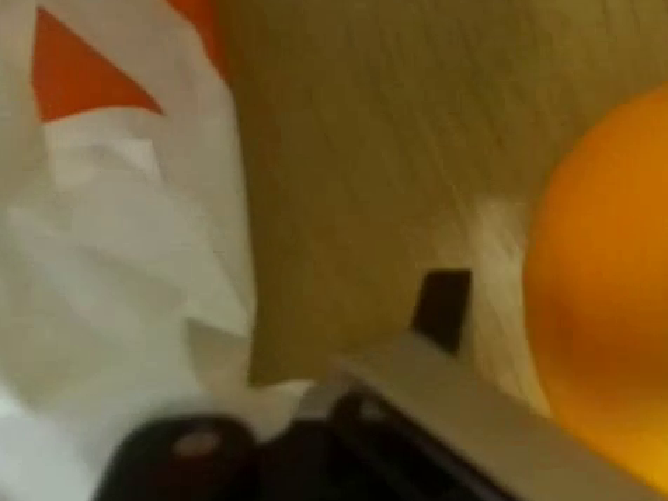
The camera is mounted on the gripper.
ok so the surface at (594, 211) and the surface at (330, 417), which one is further away from the camera in this shot surface at (594, 211)
Estimate depth: the surface at (329, 108). [mm] 200
Would you say the surface at (632, 52) sits under 500mm away from the camera? yes
camera to the surface at (452, 117) distance pls
[mm] 196
